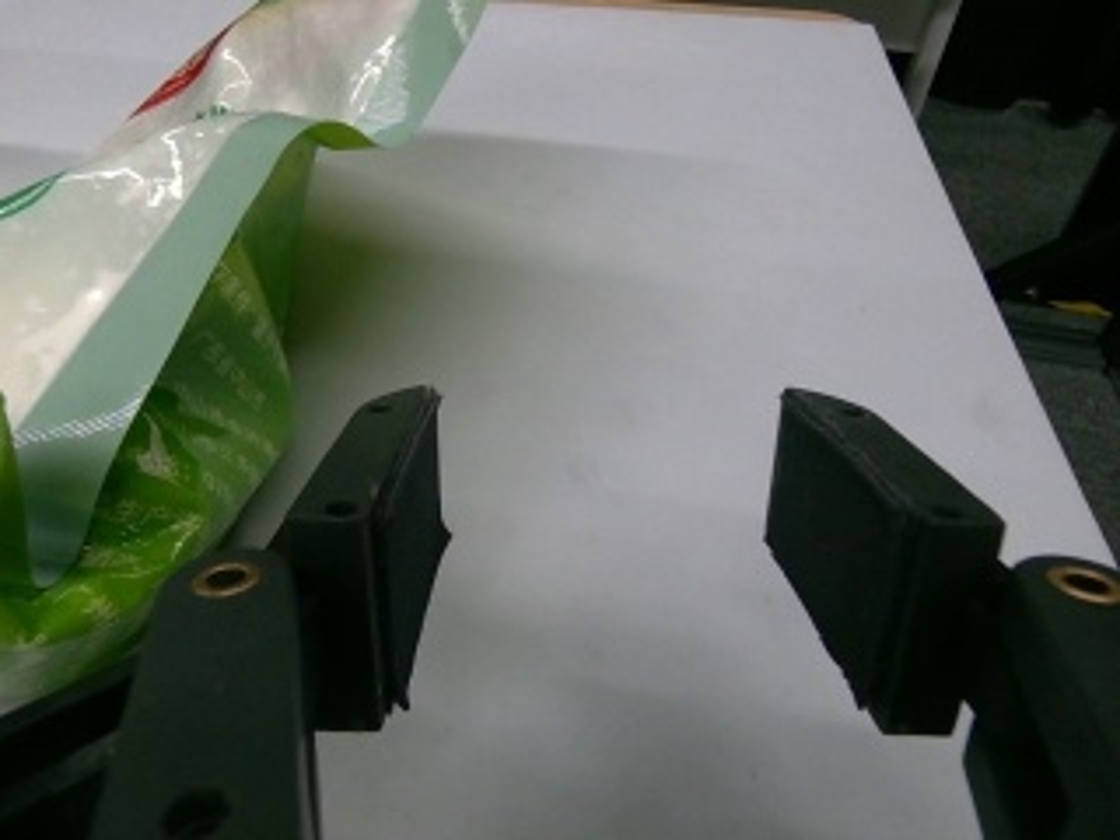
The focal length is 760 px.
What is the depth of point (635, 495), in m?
0.154
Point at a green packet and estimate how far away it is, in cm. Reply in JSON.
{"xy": [43, 376], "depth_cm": 8.4}
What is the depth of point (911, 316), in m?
0.195
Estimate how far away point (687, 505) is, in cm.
15.2
